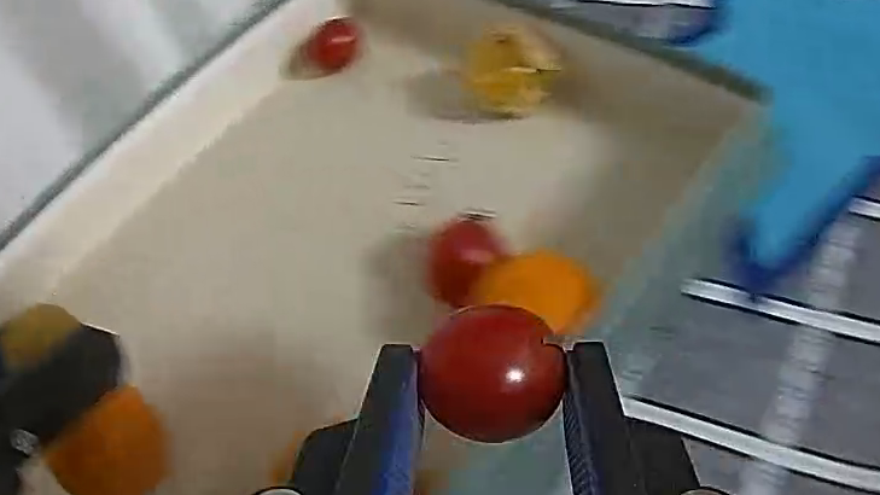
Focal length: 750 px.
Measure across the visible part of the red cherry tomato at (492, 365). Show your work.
Physical size ≈ 2.2 cm
Edges: (492, 306), (492, 442)
Size in the image = 442 − 306 = 136 px
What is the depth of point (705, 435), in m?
0.17
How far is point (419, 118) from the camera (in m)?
0.27
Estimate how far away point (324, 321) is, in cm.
22.1
